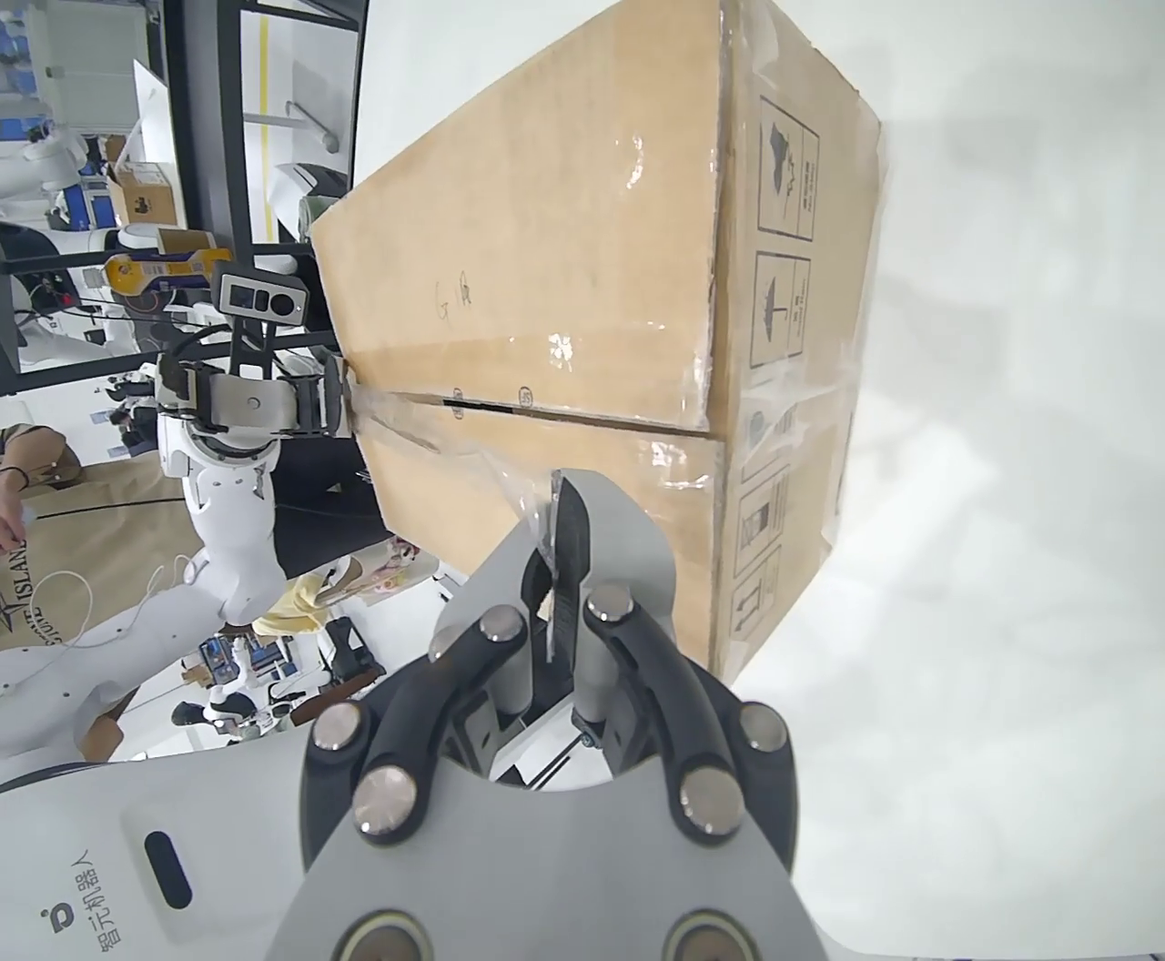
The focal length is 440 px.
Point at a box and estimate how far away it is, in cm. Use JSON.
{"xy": [624, 251], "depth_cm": 13.6}
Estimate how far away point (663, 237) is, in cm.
12.5
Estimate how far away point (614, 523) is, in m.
0.10
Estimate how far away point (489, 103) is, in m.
0.15
